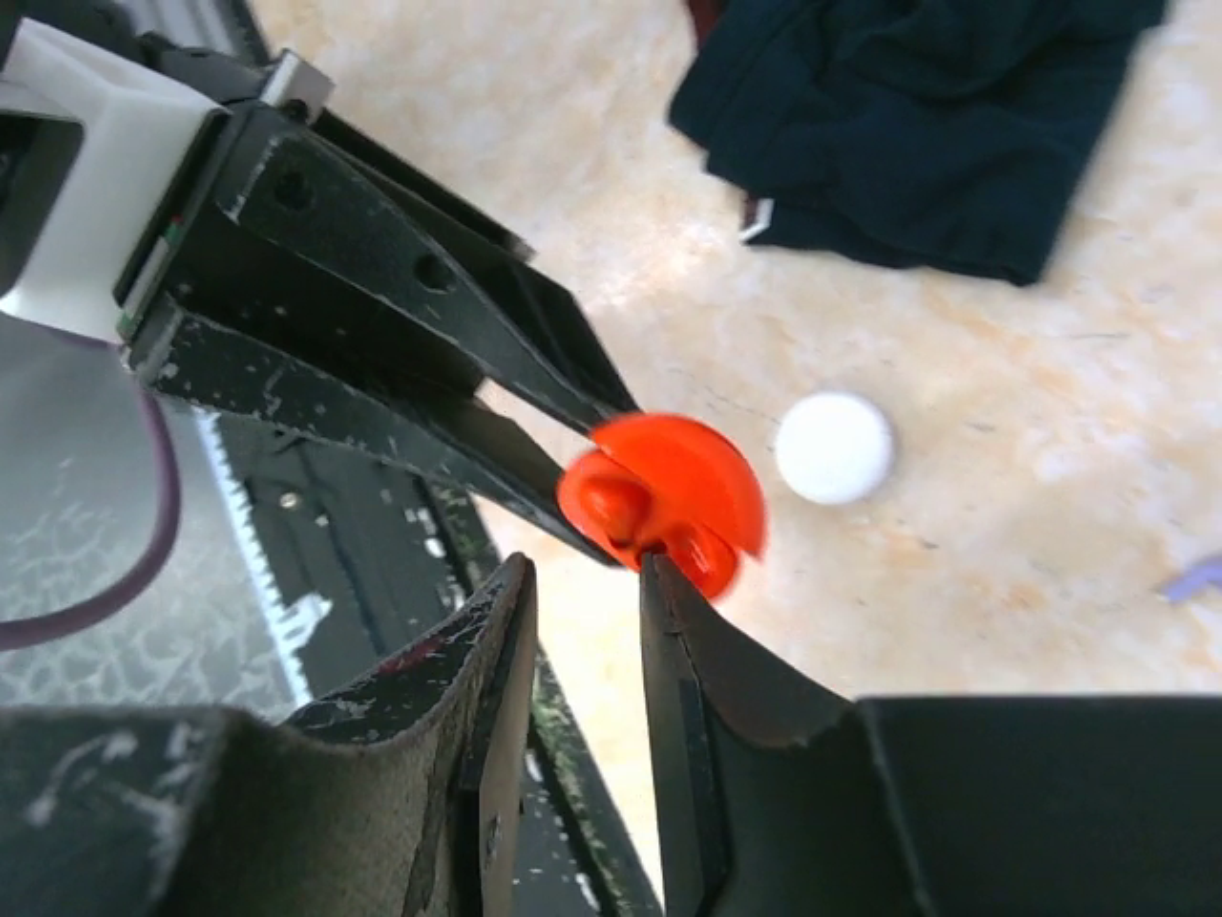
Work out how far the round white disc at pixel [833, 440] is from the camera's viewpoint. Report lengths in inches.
12.4
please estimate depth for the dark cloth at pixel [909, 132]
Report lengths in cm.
29.0
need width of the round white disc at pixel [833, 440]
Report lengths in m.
0.048
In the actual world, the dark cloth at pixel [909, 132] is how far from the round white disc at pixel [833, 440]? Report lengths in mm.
124
